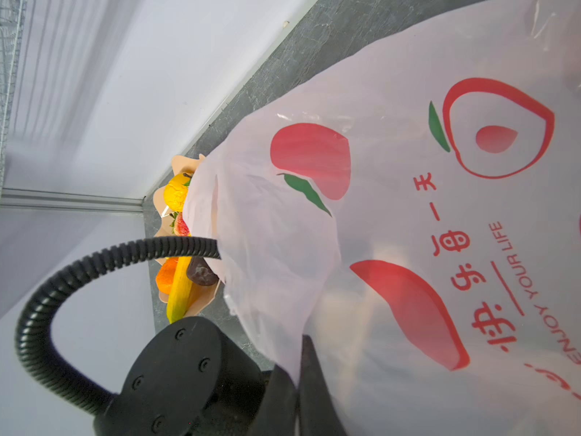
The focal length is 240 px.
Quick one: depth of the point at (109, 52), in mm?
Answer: 357 mm.
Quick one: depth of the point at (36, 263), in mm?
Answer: 562 mm.
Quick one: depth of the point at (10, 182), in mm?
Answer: 527 mm.
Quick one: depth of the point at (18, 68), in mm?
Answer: 345 mm.
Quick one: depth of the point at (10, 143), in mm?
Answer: 446 mm.
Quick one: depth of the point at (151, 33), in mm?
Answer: 348 mm.
